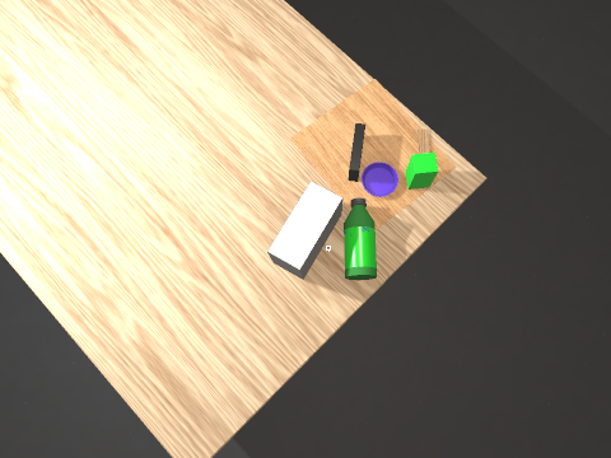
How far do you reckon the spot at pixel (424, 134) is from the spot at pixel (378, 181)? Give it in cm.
14.4cm
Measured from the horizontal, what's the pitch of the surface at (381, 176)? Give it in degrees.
1 degree
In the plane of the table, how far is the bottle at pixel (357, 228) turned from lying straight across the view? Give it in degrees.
90 degrees
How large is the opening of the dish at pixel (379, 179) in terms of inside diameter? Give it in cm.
6.9cm
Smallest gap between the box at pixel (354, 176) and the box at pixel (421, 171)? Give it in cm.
9.4cm
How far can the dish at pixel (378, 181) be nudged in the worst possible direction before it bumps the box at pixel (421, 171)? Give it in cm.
1.9cm
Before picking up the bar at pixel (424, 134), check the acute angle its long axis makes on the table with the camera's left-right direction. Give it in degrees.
90 degrees
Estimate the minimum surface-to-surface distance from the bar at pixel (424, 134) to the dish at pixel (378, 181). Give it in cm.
6.5cm
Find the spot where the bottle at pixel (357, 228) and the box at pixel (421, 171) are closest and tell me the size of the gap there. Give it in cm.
9.4cm
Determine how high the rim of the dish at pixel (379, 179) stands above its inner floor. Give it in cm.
1.1cm
